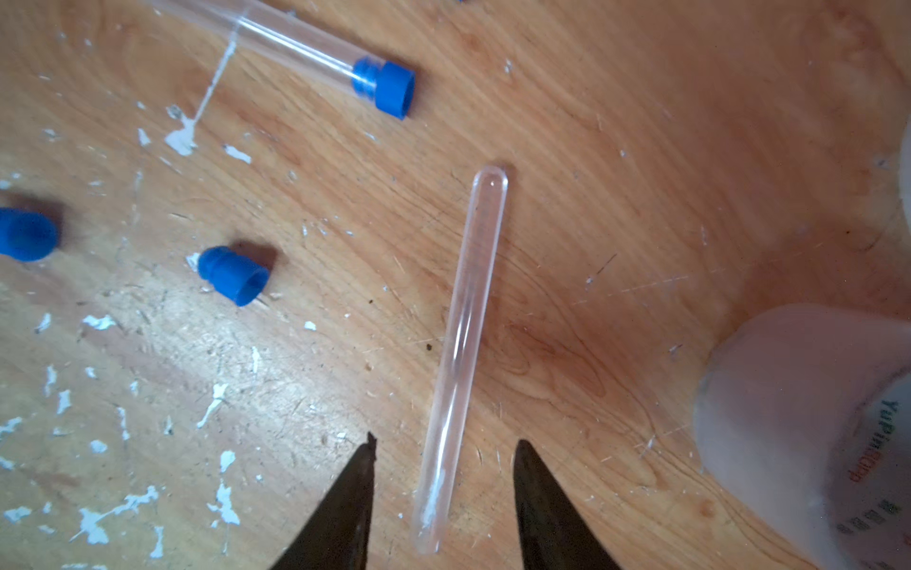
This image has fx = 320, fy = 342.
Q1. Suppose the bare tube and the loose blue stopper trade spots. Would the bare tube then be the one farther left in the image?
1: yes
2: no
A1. 1

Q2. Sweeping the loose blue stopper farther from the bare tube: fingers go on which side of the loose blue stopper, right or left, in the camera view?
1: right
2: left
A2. 1

